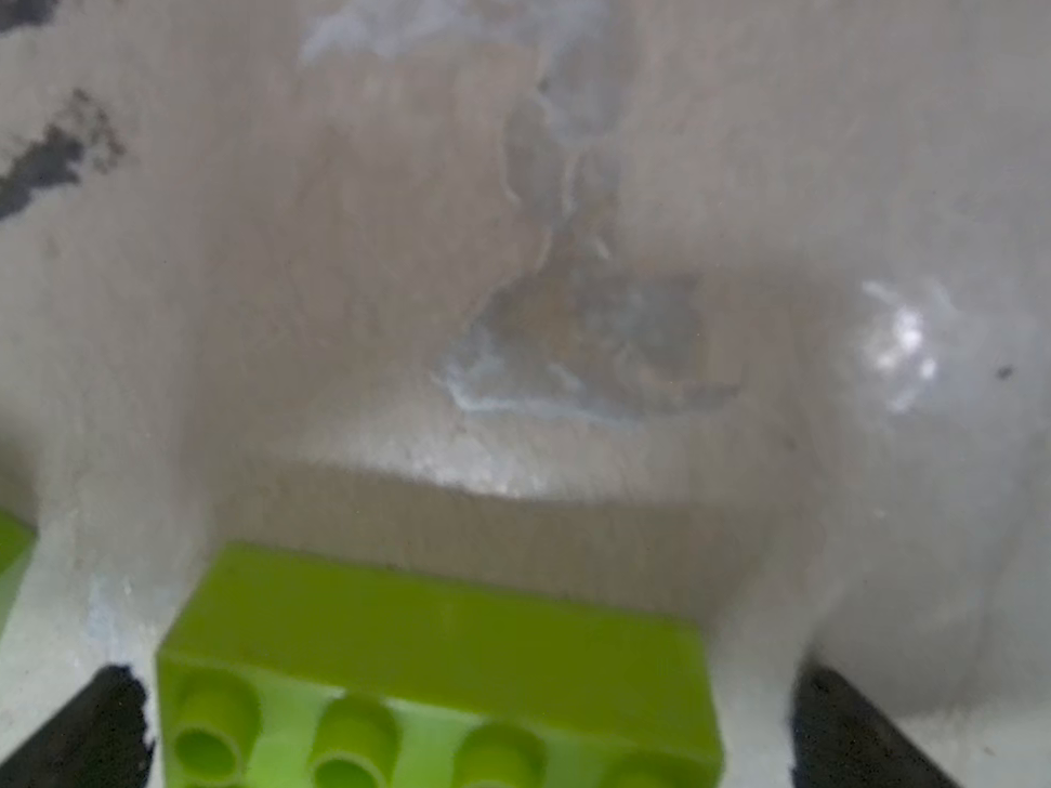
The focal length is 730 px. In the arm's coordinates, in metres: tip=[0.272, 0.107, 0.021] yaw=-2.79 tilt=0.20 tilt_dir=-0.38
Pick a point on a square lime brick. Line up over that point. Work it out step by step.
Square lime brick: pixel (456, 746)
Spot straight below the gripper: (461, 728)
Offset right in the image ~ 0.001 m
Offset up in the image ~ 0.009 m (measured in the arm's xy plane; from this camera angle, the point appears below the landing spot)
Image right, in the arm's axes = (cos(yaw), sin(yaw)) = (cos(-2.79), sin(-2.79)) = (-0.939, -0.344)
Image up, in the arm's axes = (-sin(yaw), cos(yaw)) = (0.344, -0.939)
Move = offset right * image right + offset up * image up = 0.001 * (-0.939, -0.344) + 0.009 * (0.344, -0.939) = (0.002, -0.009) m
Goal = tip + move = (0.272, 0.107) + (0.002, -0.009) = (0.274, 0.098) m
Distance to move = sqrt(0.002**2 + (-0.009)**2) = 0.009 m
Lined up before the move (within 0.02 m)? 0.009 < 0.02, so yes
